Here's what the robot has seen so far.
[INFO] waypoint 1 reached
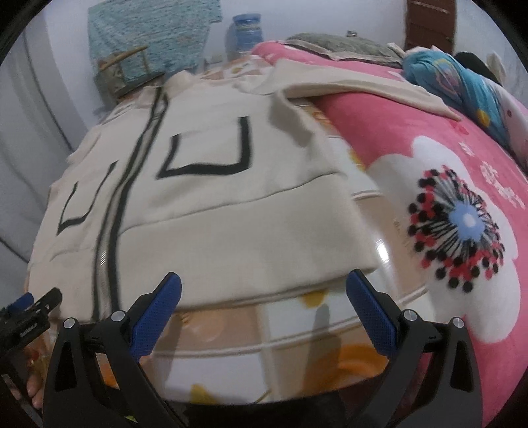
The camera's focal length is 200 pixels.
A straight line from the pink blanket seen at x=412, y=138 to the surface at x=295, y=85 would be 19 centimetres long.
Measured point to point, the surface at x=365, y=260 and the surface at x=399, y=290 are 4 centimetres apart.
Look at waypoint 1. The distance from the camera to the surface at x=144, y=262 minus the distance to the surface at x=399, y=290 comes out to 4 centimetres.
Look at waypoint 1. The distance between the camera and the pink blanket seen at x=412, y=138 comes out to 18 centimetres.
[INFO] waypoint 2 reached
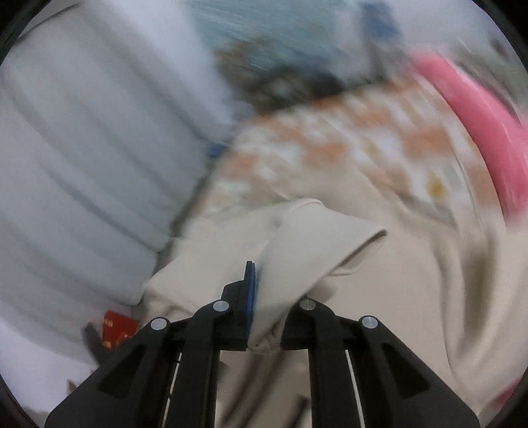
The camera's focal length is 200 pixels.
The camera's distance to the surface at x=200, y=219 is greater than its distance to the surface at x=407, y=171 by 20 centimetres.
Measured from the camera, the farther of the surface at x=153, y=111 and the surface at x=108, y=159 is the surface at x=153, y=111.
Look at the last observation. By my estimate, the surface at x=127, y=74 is 104 centimetres from the camera.
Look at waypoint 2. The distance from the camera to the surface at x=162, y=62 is 113 centimetres.
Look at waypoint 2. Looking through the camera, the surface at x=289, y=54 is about 135 centimetres away.
